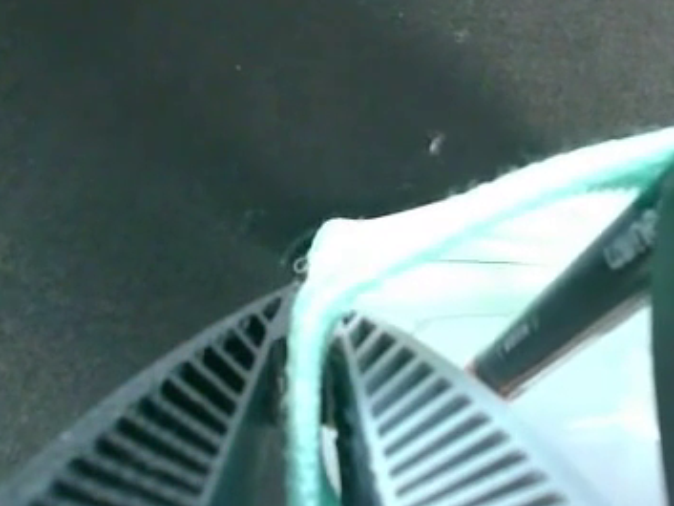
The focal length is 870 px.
If I drew a straight line from the spot at pixel x=113, y=293 to the spot at pixel x=172, y=371, how long would it be?
A. 14 cm B. 22 cm C. 6 cm D. 9 cm
A
Is the spot at pixel x=629, y=31 further back in the scene than the spot at pixel x=478, y=491?
A. No B. Yes
B
What distance separates the spot at pixel x=155, y=16 from the camera?
A. 119 cm B. 54 cm C. 25 cm D. 261 cm
C
